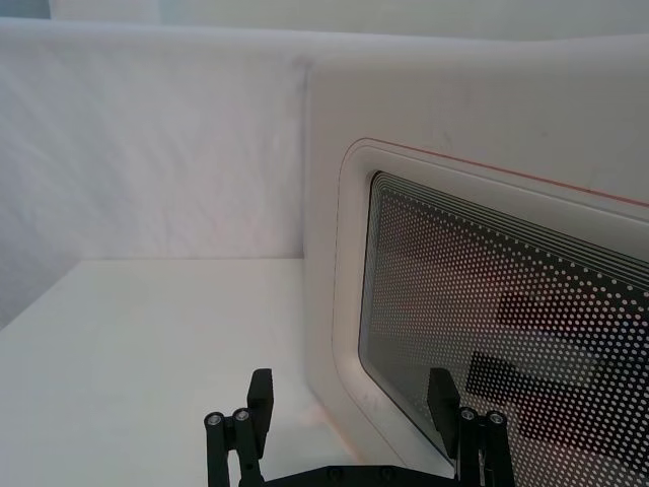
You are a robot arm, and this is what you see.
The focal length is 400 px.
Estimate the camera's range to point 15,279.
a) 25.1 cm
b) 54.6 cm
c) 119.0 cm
b) 54.6 cm
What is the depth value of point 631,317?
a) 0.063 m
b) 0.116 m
b) 0.116 m
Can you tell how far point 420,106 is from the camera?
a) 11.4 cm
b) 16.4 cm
b) 16.4 cm
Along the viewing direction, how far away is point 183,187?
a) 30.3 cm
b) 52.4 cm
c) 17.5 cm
b) 52.4 cm
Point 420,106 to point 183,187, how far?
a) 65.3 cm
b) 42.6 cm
b) 42.6 cm
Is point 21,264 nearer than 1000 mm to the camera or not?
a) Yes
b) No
a) Yes
